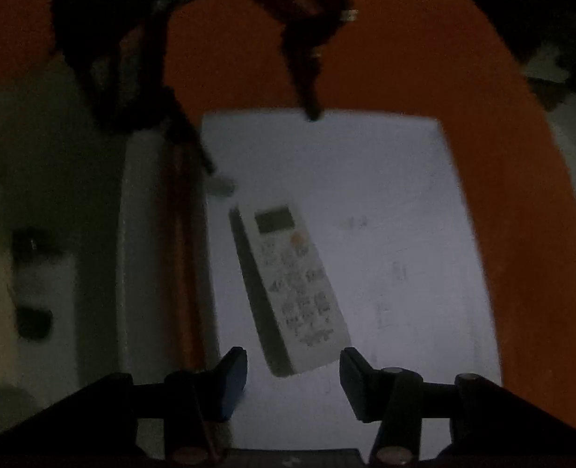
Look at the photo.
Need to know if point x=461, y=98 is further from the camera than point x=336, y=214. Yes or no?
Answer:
Yes.
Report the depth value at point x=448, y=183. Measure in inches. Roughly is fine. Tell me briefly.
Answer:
Roughly 11 inches from the viewpoint.
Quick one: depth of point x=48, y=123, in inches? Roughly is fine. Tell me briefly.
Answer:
Maybe 11 inches.
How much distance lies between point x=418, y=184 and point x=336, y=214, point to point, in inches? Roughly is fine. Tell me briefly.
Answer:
approx 3 inches
